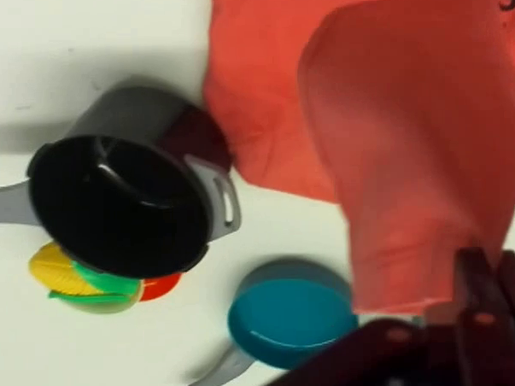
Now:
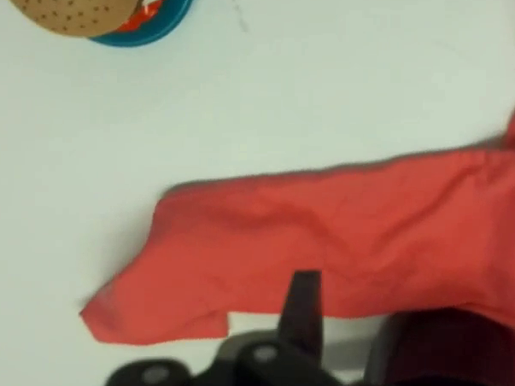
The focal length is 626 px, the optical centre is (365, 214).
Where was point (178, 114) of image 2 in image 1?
out of view
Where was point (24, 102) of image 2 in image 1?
out of view
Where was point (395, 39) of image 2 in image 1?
out of view
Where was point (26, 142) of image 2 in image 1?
out of view
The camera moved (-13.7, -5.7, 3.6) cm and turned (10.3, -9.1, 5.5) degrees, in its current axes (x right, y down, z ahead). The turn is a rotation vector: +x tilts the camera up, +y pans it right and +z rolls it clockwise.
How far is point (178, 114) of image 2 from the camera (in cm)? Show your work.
Match in image 1: out of view, so can't triangulate
Depth by eye ≈ 38.6 cm
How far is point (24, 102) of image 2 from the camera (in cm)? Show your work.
Match in image 1: out of view, so can't triangulate
Depth by eye ≈ 38.8 cm
